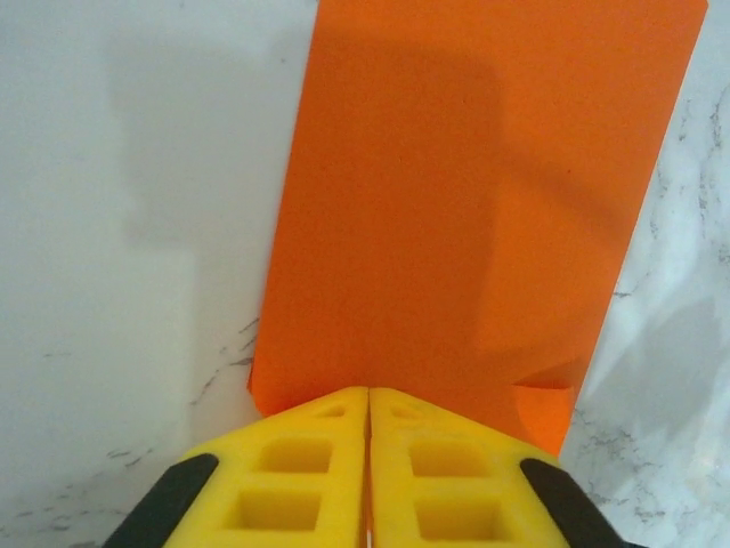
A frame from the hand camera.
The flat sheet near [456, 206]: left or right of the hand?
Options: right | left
right

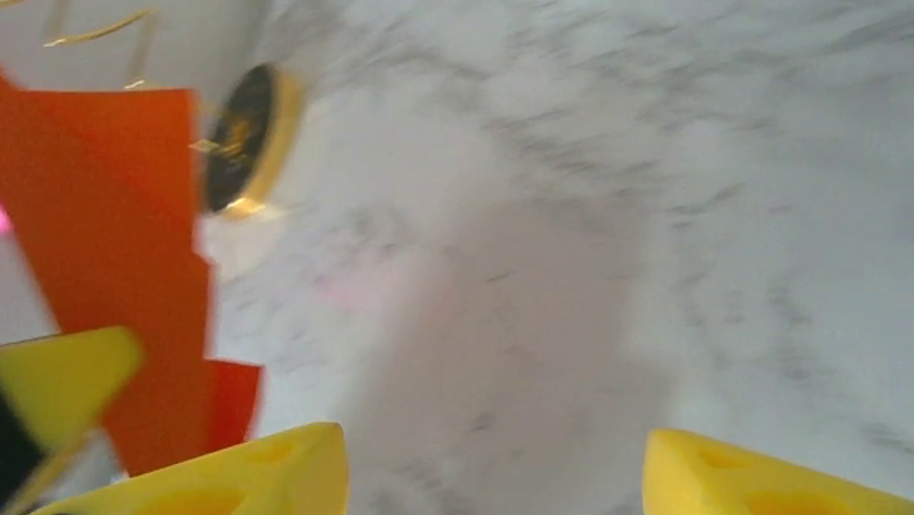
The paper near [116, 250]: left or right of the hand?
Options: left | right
left

